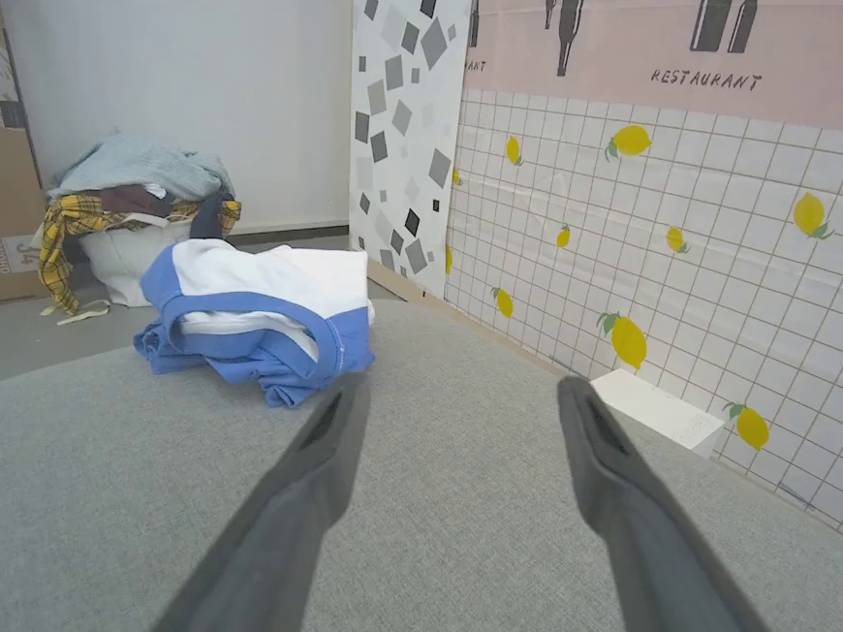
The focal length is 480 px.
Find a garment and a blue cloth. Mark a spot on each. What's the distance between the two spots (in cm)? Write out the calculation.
Garment: pixel (265, 314), depth ~ 36.5 cm
Blue cloth: pixel (126, 159), depth ~ 117.8 cm
Offset in the image plane ~ 80.6 cm
Depth offset = 117.8 - 36.5 = 81.3 cm
Straight-line distance = sqrt(offset in the image plane**2 + depth offset**2) = sqrt(80.6**2 + 81.3**2) = 114.5 cm
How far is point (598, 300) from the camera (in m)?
0.972
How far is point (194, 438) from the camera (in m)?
0.345
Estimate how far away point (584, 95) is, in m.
0.886
